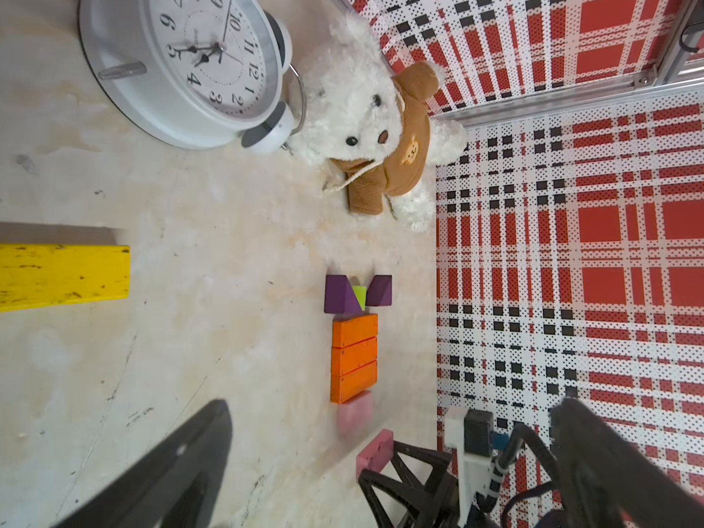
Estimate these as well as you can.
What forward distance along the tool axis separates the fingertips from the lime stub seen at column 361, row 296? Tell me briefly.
Around 28.3cm to go.
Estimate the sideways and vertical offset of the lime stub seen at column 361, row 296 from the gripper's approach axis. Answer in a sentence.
It's 3.7cm to the left and 17.6cm down in the gripper's frame.
